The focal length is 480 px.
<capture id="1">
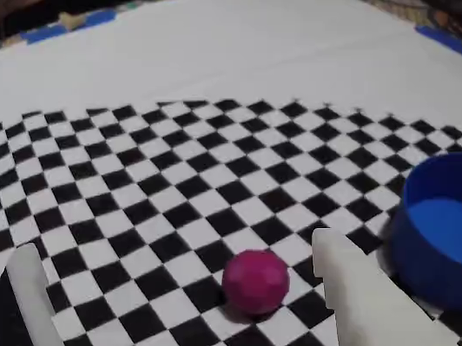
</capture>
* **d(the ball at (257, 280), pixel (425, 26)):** 51.5 cm
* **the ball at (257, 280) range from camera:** 22.4 cm
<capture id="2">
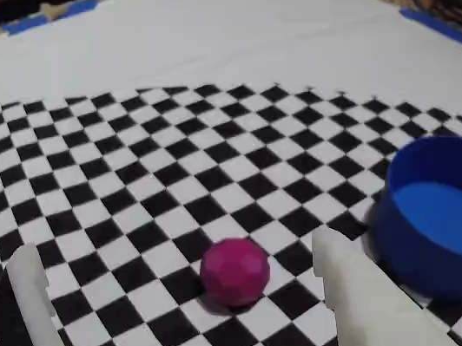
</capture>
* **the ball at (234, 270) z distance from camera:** 21.6 cm
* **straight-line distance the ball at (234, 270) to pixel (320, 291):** 5.3 cm
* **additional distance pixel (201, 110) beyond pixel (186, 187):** 7.1 cm
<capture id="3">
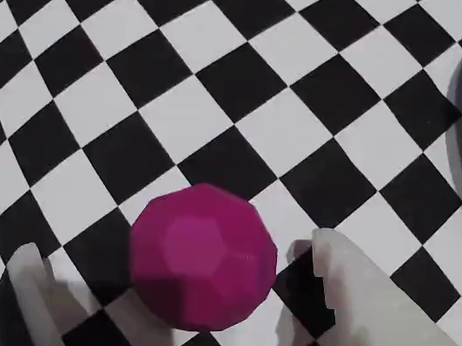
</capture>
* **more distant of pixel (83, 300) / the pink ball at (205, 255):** pixel (83, 300)
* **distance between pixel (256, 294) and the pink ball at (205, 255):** 1.4 cm
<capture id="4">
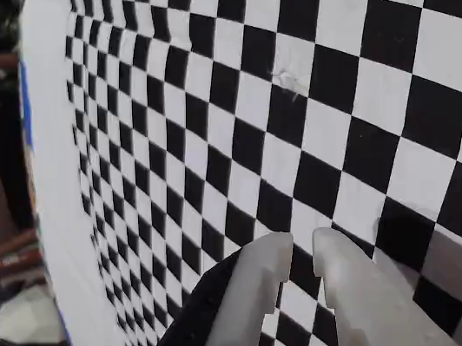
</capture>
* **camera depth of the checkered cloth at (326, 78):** 15.8 cm
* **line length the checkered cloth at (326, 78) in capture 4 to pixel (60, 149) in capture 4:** 36.3 cm
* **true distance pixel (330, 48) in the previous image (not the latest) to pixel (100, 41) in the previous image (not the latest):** 7.4 cm
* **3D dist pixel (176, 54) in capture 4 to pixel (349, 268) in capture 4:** 16.5 cm
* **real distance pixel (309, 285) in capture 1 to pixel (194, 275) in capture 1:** 6.4 cm
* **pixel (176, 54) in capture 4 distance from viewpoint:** 23.3 cm
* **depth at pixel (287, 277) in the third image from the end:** 24.8 cm
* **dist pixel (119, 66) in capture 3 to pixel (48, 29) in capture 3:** 3.5 cm
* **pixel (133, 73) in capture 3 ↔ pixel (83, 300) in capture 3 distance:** 6.9 cm
